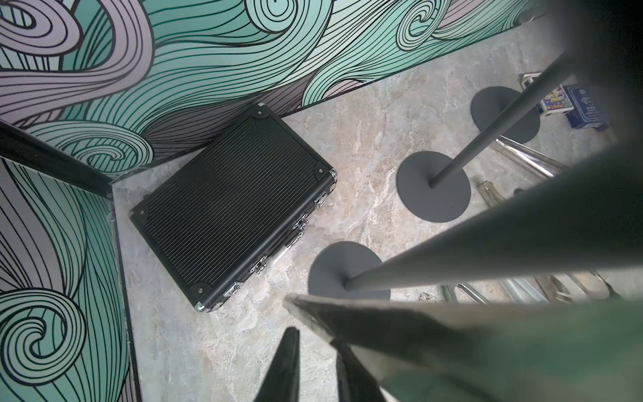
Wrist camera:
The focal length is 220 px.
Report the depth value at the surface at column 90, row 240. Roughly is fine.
about 41 centimeters
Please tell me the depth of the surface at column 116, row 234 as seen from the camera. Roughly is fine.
about 44 centimeters
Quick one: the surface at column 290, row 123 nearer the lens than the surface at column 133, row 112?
no
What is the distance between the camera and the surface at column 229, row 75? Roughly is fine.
about 40 centimeters
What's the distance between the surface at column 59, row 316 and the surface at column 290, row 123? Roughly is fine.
about 48 centimeters
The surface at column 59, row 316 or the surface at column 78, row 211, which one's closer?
the surface at column 59, row 316
